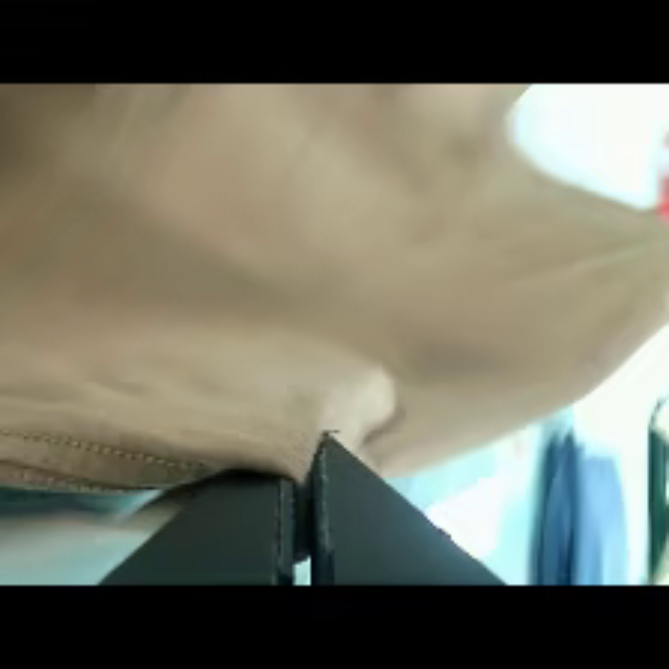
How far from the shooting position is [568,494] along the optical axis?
0.839m

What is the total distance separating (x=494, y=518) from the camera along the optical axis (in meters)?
0.701

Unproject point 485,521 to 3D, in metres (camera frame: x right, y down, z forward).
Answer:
(0.166, 0.168, 0.686)

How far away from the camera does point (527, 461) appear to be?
0.758m

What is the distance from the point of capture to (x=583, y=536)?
838mm

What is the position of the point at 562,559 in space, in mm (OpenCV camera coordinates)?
(289, 247, 826)

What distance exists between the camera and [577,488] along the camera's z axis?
84.1cm

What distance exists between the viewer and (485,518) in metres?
0.686

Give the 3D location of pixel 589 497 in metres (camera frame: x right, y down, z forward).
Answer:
(0.329, 0.179, 0.848)

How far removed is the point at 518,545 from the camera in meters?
0.745

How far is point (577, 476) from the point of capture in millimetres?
843

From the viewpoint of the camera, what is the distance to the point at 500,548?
2.341 ft
